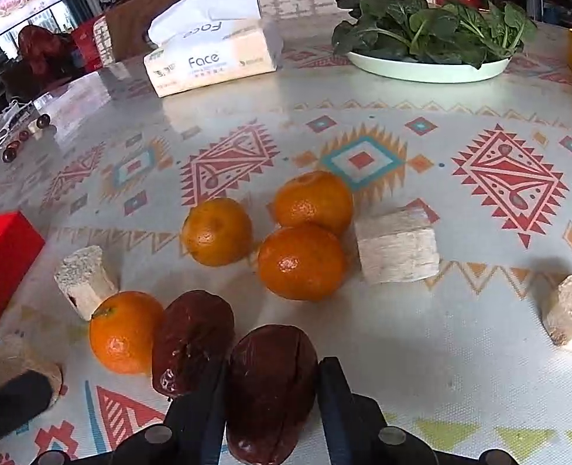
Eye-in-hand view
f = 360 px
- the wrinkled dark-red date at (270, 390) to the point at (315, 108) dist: 22.7 cm.
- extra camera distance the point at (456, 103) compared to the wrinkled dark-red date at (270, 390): 14.4 cm.
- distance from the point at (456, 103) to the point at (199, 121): 21.7 cm.
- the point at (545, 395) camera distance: 9.7 cm.
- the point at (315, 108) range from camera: 27.2 cm.
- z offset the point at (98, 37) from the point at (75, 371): 70.1 cm.
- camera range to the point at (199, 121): 30.7 cm.
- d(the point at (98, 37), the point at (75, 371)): 105.9 cm.
